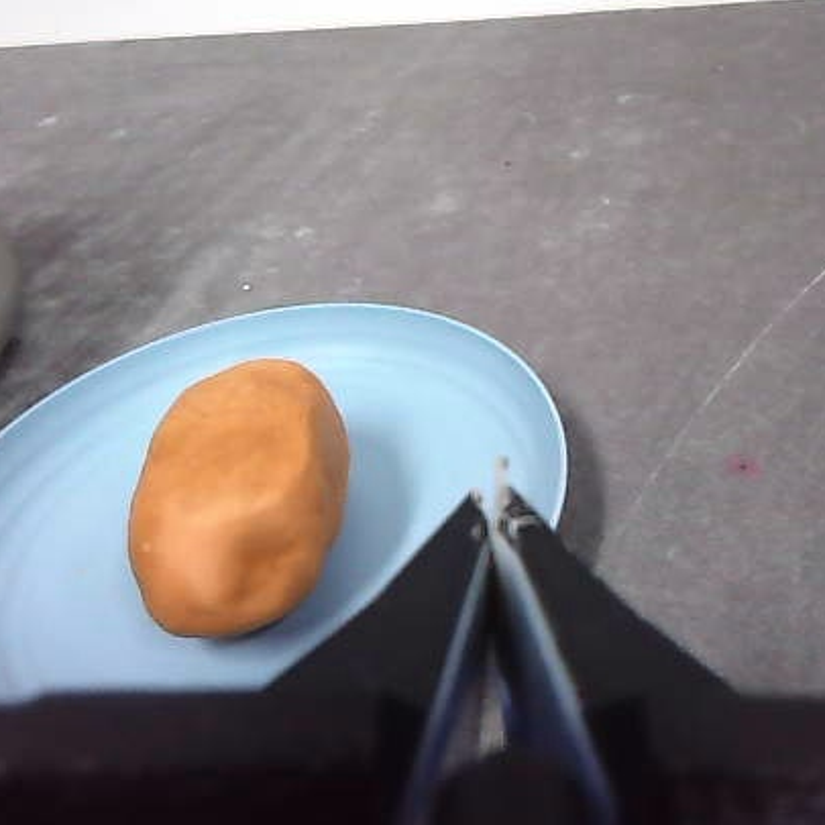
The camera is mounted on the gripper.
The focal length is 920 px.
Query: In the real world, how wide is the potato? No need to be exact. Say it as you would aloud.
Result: Fifty-six millimetres.
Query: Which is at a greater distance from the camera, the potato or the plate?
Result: The plate.
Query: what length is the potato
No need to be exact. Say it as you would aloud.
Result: Eighty-one millimetres.
